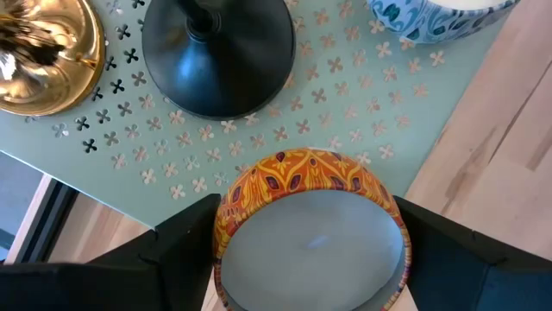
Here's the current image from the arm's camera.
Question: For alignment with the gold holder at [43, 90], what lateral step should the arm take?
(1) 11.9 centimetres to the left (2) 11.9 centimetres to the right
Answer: 1

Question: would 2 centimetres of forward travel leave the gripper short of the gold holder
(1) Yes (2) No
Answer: 1

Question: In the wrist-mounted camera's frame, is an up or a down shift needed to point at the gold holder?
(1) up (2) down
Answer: 1

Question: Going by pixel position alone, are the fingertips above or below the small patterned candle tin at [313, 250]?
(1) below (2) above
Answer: 2

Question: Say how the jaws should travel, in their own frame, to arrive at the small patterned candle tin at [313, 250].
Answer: 0.1 centimetres to the right, 0.1 centimetres down, 2.6 centimetres back.

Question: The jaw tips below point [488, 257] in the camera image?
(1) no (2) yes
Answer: 1

